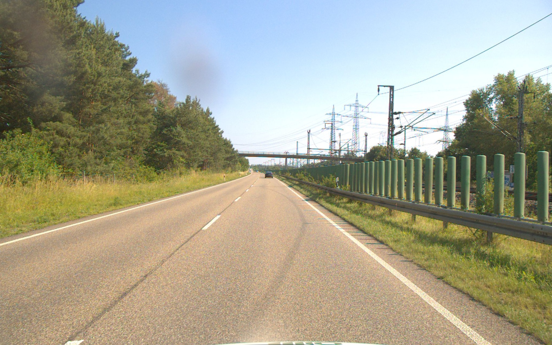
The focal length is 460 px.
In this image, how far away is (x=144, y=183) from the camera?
33252mm

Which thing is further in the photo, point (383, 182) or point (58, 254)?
point (383, 182)

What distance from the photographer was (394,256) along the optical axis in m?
8.63

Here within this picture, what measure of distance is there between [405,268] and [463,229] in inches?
170

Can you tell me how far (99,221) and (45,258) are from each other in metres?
6.16

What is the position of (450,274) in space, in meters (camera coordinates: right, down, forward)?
(2.55, 1.51, 6.97)

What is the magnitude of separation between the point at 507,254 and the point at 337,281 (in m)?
3.97

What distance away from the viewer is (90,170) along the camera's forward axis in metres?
28.9

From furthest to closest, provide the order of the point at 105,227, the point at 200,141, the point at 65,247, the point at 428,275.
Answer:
the point at 200,141
the point at 105,227
the point at 65,247
the point at 428,275

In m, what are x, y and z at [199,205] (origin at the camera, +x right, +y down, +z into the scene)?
(-3.65, 1.54, 21.00)

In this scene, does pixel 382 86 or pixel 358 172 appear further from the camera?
pixel 382 86

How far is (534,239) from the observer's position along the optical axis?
8099 mm

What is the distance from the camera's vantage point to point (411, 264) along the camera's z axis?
792 centimetres

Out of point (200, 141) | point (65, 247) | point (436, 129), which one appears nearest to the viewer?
point (65, 247)

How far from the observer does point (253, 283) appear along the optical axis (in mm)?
6438

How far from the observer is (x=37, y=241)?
10157 millimetres

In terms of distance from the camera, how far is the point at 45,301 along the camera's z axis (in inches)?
215

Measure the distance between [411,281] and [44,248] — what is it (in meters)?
6.97

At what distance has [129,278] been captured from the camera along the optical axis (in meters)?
6.64

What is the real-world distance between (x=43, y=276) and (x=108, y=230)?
5.37 m

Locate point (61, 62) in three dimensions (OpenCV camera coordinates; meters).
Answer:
(-10.92, -5.08, 23.13)

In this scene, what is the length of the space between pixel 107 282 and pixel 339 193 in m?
17.2

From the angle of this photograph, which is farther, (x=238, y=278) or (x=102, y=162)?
(x=102, y=162)
